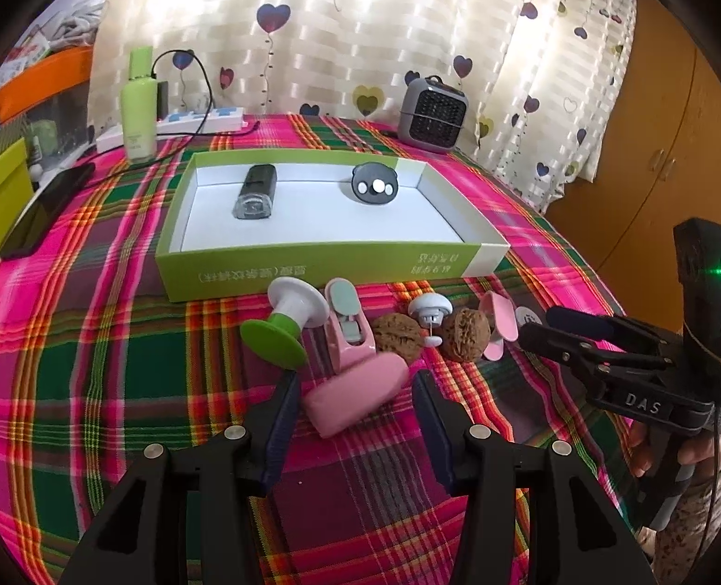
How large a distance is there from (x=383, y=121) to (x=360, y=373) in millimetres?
618

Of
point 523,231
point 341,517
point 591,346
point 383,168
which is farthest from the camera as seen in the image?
point 523,231

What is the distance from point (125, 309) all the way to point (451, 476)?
17.8 cm

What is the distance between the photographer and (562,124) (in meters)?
0.619

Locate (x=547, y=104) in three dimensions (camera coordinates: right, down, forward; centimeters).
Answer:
(59.2, -60.6, 61.2)

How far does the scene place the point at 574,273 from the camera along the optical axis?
290 millimetres

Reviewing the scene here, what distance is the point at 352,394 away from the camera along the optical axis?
0.364 feet

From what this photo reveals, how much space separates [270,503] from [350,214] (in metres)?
0.214

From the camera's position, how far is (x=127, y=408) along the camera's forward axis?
0.305 ft

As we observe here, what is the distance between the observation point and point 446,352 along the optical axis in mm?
161

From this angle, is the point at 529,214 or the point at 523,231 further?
the point at 529,214

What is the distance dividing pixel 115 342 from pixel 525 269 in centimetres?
33.6

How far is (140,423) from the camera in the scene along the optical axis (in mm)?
91

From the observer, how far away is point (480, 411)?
13.8cm

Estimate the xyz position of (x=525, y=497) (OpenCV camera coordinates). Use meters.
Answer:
(0.090, 0.109, 0.104)

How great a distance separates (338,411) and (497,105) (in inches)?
32.08

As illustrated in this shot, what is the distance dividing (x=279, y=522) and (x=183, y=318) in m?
0.112

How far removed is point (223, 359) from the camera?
0.412ft

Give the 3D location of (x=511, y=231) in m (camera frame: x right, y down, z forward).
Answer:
(0.184, -0.077, 0.310)

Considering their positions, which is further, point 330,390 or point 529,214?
point 529,214

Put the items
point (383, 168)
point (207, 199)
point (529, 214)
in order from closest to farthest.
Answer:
point (207, 199) < point (383, 168) < point (529, 214)

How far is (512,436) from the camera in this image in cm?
12.9
